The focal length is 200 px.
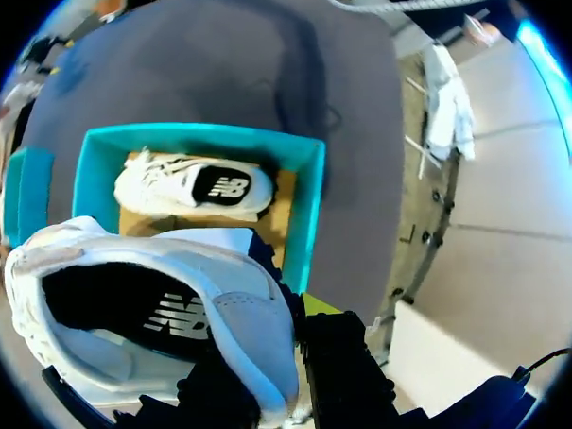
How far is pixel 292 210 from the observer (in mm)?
339

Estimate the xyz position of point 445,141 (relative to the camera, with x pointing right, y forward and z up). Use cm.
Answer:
(118.2, 105.6, 54.9)

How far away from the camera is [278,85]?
348mm

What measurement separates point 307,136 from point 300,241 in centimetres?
21.2

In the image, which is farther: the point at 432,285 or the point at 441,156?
the point at 441,156

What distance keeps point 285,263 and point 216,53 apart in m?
0.482

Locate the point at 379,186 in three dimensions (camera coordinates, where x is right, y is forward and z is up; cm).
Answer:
(19.2, 37.8, 5.8)

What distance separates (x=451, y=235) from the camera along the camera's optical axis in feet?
3.591

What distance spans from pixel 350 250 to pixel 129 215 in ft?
1.493

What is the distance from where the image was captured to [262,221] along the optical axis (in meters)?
0.349

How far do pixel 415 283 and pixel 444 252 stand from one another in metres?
0.326

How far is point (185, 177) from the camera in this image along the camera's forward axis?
0.734 ft

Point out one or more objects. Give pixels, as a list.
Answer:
- white mesh sneaker (147, 307)

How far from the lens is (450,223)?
1155 mm

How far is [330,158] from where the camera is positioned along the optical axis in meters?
0.364

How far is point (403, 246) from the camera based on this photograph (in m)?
1.231

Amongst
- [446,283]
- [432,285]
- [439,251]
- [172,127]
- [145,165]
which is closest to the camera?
[172,127]

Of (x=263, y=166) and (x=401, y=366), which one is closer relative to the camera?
(x=263, y=166)
